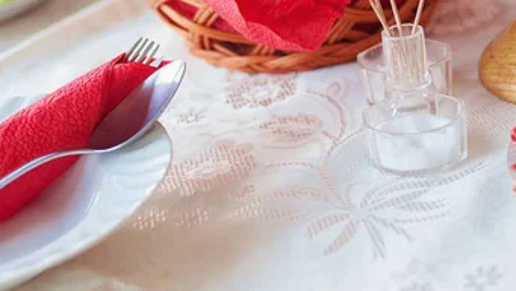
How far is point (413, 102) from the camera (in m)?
0.76
